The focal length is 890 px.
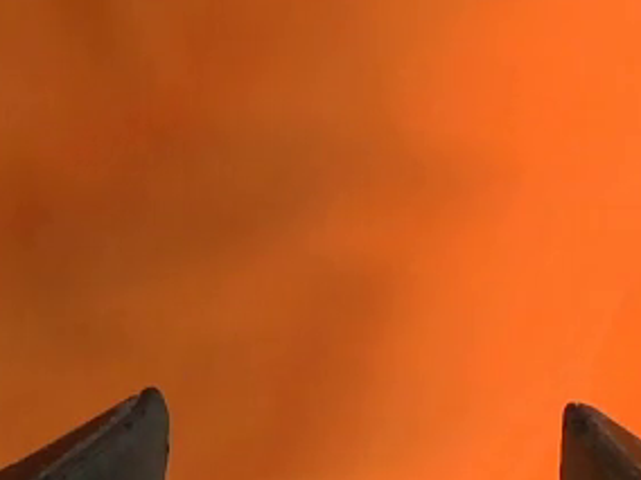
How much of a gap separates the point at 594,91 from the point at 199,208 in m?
0.13

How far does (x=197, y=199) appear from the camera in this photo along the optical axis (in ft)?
0.73

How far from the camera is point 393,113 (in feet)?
0.79

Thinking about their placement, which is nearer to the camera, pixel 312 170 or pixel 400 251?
pixel 312 170

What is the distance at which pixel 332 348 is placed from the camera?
0.835ft

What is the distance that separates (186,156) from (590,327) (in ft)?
0.54

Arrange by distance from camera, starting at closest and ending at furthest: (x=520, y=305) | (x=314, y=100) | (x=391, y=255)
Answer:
(x=314, y=100)
(x=391, y=255)
(x=520, y=305)

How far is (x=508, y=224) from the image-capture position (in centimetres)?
27.4

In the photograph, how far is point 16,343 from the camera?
0.21 m

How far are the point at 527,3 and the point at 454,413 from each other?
13.2 centimetres

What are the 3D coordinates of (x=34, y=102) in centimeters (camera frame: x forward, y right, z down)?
(19.7, -6.0, -2.9)

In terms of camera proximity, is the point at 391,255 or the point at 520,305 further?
the point at 520,305

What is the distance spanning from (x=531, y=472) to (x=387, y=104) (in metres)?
0.16

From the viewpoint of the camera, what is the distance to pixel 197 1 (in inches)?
8.11

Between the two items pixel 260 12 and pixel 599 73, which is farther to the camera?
pixel 599 73

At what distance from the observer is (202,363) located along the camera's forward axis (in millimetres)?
235

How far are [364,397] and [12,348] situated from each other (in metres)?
0.10

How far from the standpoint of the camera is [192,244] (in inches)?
8.86

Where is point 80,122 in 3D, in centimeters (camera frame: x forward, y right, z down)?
(20.2, -5.3, -2.6)

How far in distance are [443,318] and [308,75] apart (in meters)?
0.09

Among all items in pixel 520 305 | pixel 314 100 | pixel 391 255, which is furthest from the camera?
pixel 520 305

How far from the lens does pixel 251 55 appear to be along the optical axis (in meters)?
0.22

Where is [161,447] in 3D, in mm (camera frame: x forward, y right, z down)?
(150, -27, 35)
